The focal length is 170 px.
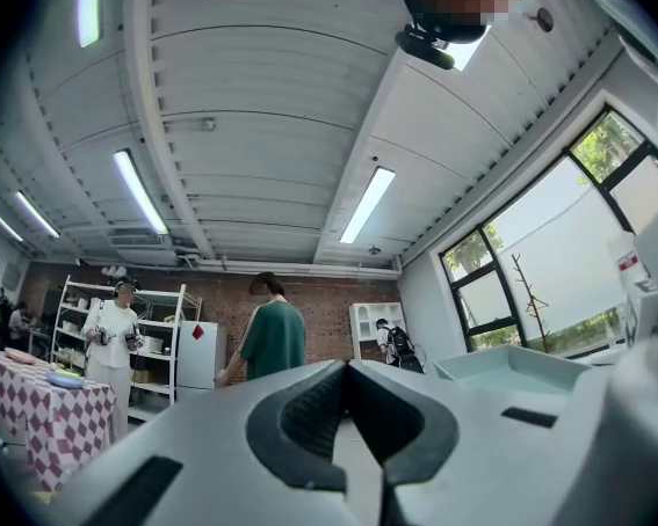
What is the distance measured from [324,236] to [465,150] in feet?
7.411

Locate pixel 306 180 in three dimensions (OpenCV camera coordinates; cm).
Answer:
(-27.1, -98.8, 199.0)

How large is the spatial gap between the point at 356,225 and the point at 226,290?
2.570m

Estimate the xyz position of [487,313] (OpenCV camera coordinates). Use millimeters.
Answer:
(2464, 767, 2030)

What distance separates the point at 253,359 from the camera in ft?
3.177

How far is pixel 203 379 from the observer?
1.769 meters

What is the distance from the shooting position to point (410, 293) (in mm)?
3351

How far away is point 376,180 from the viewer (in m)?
1.607

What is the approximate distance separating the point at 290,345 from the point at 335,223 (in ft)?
6.681

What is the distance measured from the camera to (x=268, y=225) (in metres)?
2.643

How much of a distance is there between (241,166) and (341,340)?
3037 mm

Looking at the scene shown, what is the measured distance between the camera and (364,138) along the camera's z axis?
1.425 metres

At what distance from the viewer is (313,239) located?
3008 millimetres

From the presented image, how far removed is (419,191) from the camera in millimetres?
2123

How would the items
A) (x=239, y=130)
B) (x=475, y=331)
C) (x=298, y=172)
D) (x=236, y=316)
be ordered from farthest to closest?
(x=236, y=316) > (x=475, y=331) > (x=298, y=172) > (x=239, y=130)

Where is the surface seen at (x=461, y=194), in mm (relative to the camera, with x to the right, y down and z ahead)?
(1922, -1055, 2088)

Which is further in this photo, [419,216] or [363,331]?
[363,331]

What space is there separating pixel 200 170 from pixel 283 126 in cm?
112.1

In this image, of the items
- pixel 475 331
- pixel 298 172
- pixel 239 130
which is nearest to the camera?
pixel 239 130

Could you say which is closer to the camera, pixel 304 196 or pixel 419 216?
pixel 304 196

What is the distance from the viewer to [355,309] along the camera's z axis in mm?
3084

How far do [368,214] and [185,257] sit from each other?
3.059 meters
